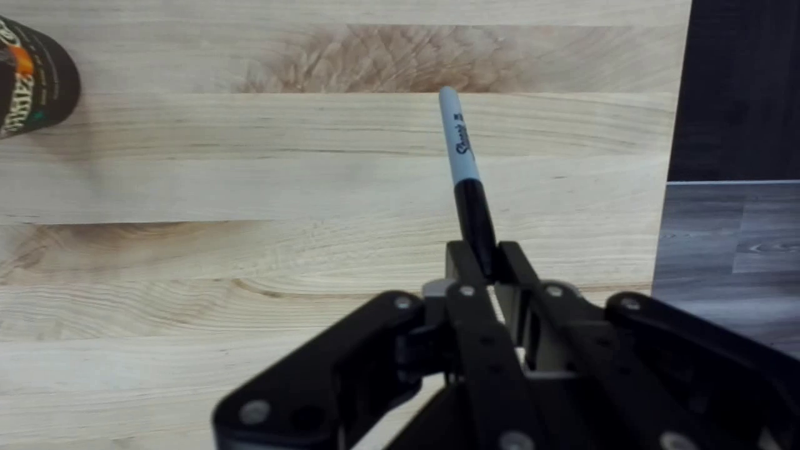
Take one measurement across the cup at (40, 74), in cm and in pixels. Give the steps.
True span ≈ 5.5 cm
Endpoints: (40, 32), (40, 129)
Span in the image = 129 − 32 = 97 px
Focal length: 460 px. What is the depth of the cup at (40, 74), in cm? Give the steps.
Distance = focal length × true span ÷ span in the image = 460 × 5.5 ÷ 97 = 26.1 cm
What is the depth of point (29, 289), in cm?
31.9
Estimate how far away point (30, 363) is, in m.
0.332
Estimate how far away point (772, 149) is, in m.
1.171
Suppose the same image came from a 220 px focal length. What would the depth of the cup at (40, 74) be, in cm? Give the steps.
Distance = focal length × true span ÷ span in the image = 220 × 5.5 ÷ 97 = 12.5 cm
